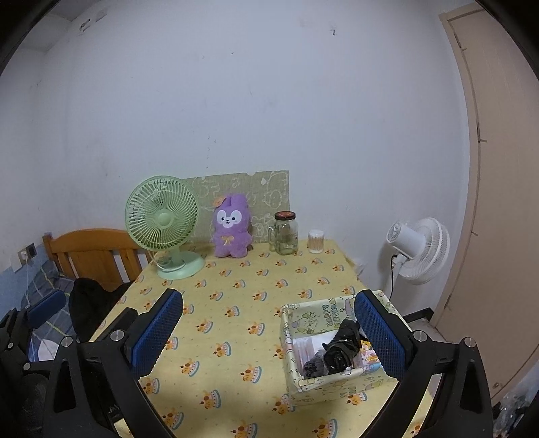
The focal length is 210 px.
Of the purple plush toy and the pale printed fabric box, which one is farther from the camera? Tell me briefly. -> The purple plush toy is deeper.
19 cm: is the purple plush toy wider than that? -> no
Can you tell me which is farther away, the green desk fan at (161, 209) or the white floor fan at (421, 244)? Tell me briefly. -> Looks like the white floor fan.
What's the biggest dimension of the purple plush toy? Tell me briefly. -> 22.3 cm, roughly.
